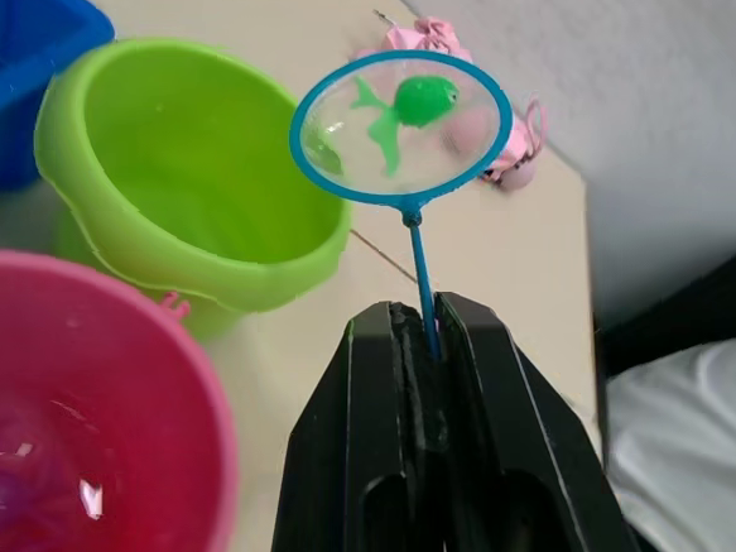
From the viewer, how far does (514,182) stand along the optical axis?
1.706 feet

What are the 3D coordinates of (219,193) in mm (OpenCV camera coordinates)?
(-77, -42, 256)

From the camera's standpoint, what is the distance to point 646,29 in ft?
1.908

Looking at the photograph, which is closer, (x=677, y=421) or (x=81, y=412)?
(x=81, y=412)

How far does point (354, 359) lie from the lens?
0.232 ft

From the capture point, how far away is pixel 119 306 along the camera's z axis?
0.454ft

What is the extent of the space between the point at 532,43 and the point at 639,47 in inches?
5.15

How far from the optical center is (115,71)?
0.179 meters

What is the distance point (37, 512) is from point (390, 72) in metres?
0.193

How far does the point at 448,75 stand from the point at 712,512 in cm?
67.5

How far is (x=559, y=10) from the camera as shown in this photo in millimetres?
589

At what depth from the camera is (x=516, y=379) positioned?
6.5 centimetres

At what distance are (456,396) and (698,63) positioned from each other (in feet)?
2.354

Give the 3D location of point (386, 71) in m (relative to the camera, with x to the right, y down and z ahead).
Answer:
(0.007, -0.077, 0.183)

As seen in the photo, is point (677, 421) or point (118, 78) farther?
point (677, 421)

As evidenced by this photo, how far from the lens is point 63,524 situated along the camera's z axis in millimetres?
164

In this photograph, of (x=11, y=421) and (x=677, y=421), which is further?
(x=677, y=421)
